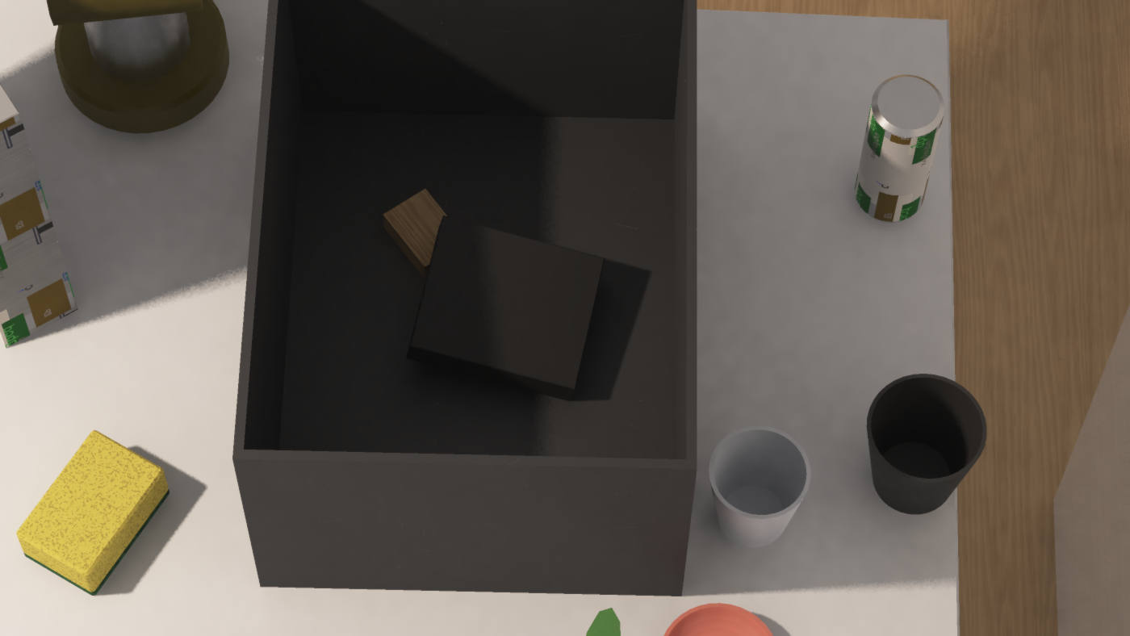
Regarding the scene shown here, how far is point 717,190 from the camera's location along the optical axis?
2262 mm

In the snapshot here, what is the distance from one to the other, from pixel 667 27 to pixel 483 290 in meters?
0.235

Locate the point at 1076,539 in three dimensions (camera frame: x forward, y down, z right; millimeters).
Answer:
(3014, 225, 520)

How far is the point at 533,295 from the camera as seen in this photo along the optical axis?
7.112 ft

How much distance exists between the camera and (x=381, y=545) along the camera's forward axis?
2.037 metres

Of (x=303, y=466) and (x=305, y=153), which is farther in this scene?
(x=305, y=153)

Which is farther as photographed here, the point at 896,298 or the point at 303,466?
the point at 896,298

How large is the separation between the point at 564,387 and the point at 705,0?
4.546ft

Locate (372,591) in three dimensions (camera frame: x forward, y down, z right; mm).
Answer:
(2110, 194, -137)

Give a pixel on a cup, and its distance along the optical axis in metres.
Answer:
(922, 441), 2.160 metres

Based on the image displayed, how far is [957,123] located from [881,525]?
1324mm

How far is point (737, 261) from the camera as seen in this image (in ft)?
7.330

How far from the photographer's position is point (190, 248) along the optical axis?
7.332 ft

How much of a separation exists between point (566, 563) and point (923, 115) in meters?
0.416

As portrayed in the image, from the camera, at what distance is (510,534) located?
6.616 ft

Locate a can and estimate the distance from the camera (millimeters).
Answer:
(898, 148), 2149 millimeters

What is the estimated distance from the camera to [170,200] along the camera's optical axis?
2.253m

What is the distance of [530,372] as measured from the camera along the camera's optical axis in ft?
7.046

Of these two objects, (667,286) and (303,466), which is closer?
(303,466)
